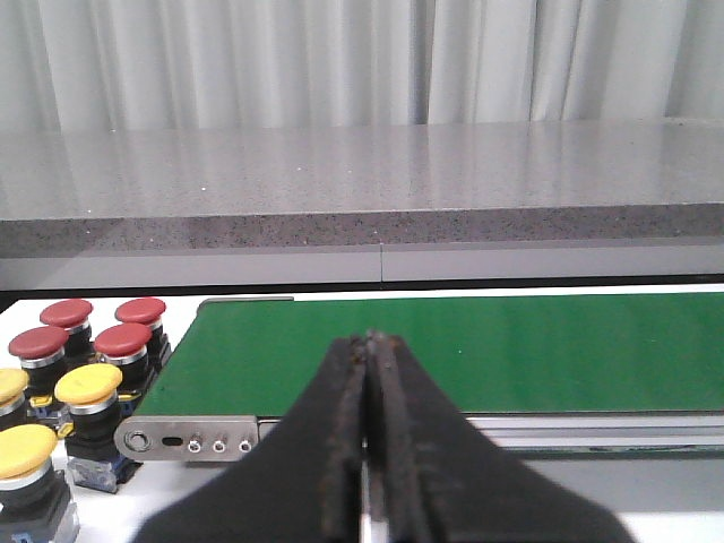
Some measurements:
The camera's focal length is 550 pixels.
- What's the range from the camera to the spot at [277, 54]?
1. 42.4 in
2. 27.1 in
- 1
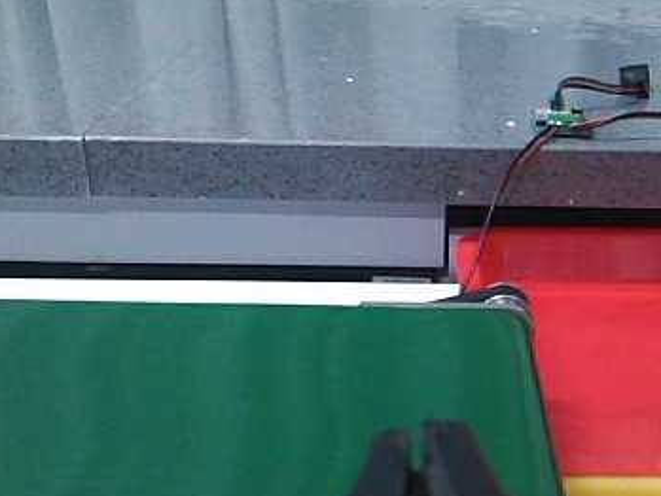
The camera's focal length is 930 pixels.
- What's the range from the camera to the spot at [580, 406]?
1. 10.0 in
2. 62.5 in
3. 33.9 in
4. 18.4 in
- 4
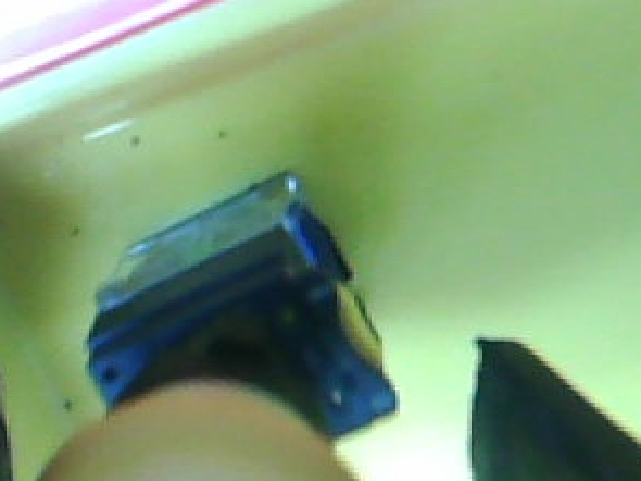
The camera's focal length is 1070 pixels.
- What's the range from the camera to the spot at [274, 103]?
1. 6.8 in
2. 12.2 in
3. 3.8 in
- 1
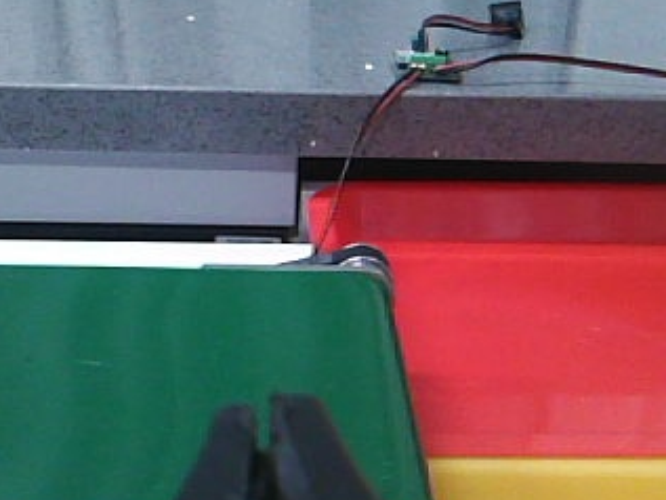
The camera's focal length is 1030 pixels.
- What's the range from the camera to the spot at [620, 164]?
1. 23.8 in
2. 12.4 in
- 1
